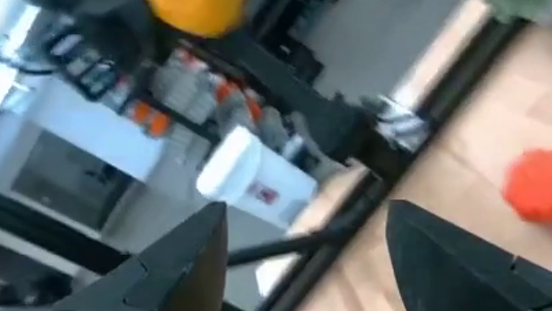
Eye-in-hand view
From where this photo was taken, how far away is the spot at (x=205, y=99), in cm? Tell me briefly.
It's roughly 261.2 centimetres from the lens.

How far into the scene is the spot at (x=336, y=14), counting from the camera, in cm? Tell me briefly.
403.8 centimetres, roughly.

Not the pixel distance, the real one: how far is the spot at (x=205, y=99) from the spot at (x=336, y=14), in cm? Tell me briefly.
Roughly 197.2 centimetres in a straight line.

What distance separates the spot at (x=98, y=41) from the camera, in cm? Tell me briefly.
It's 31.9 centimetres away.

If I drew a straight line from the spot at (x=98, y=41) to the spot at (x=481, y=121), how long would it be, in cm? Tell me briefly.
Just about 50.6 centimetres.

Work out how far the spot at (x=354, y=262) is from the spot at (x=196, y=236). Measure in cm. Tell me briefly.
About 63.5 centimetres, straight-line.

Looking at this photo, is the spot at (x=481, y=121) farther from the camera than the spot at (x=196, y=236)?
Yes

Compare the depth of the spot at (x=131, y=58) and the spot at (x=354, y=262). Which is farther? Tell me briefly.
The spot at (x=354, y=262) lies farther out.

